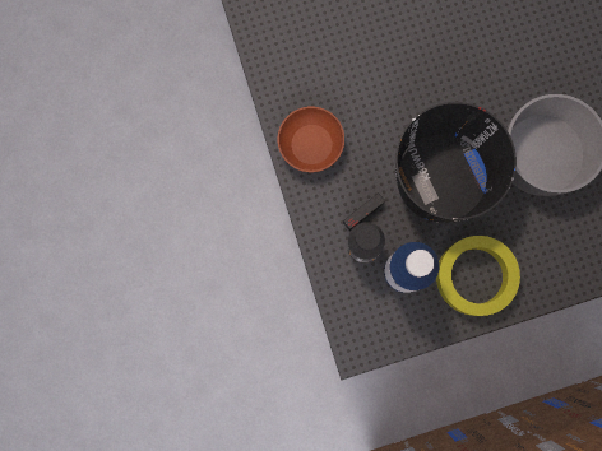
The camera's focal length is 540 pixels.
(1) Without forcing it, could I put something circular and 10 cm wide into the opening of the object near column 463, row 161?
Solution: Yes
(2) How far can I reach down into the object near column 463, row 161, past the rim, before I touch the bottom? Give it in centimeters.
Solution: 8
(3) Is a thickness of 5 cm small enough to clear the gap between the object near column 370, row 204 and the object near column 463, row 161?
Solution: No
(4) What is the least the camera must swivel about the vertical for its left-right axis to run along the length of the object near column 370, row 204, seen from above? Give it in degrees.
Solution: 38
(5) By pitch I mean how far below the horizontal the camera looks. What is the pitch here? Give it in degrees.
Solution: 80
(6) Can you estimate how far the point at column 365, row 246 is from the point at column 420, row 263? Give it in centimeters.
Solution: 8
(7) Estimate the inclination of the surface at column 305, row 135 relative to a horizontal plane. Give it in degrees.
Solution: 0
